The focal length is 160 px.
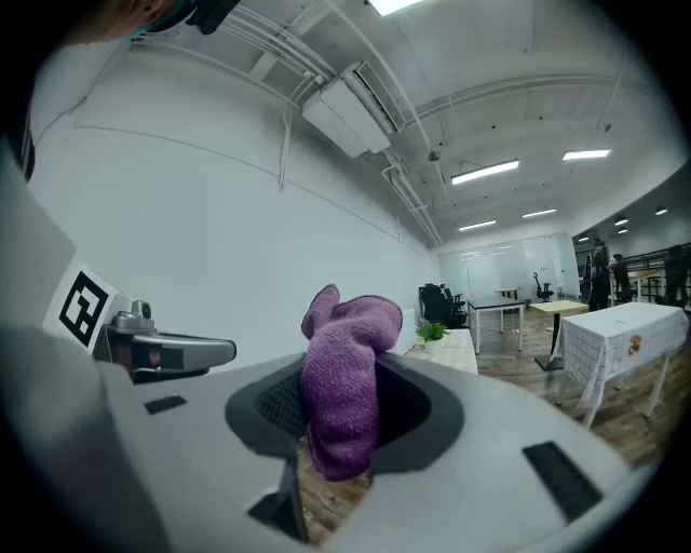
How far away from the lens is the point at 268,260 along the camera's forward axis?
106.7 cm

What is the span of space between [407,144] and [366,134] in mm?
1507

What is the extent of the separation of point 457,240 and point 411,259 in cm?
289.0

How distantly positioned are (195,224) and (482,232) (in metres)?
6.691

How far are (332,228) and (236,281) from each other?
1.046 metres

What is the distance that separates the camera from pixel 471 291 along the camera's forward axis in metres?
4.662

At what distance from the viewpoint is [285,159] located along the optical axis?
1.194m

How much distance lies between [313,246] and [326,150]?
136.4 cm

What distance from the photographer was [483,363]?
5.724 ft

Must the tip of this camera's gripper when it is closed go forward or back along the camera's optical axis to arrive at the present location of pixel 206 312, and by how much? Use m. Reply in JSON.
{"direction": "forward", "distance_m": 0.622}

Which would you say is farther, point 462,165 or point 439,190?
point 439,190

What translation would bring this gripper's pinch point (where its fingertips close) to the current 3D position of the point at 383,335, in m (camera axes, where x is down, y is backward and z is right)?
(-0.016, 0.014, 0.030)

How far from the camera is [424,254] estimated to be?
485.4 centimetres

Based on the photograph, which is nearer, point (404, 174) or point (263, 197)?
point (263, 197)

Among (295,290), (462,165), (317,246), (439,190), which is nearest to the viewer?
(295,290)

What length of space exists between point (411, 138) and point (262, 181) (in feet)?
8.979

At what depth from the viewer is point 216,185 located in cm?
81.2

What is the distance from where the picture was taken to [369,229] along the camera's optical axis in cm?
227.2

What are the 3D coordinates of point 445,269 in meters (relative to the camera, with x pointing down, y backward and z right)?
(-0.149, -5.395, 3.663)

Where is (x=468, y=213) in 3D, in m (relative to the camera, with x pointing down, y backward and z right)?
(-2.022, -4.514, 4.124)

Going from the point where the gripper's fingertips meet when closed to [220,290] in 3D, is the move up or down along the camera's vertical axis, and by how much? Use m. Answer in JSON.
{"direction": "down", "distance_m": 0.043}

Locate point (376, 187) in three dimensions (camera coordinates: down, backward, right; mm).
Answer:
(-1557, -2712, 564)

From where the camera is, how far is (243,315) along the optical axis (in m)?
0.891

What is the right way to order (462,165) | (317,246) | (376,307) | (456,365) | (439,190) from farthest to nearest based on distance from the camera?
1. (439,190)
2. (462,165)
3. (317,246)
4. (456,365)
5. (376,307)

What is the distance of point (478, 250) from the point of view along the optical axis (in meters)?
4.534

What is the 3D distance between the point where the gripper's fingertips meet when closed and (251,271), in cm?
104.9

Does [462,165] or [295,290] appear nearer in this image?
[295,290]
